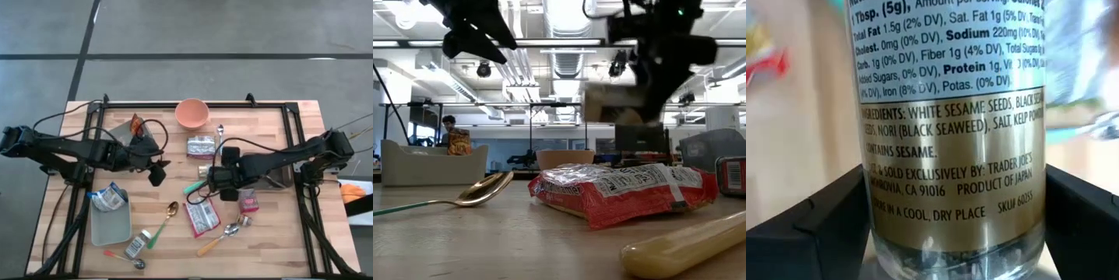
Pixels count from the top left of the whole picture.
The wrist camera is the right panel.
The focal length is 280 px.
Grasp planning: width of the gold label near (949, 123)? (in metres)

0.052 m

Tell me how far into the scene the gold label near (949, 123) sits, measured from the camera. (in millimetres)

66 mm

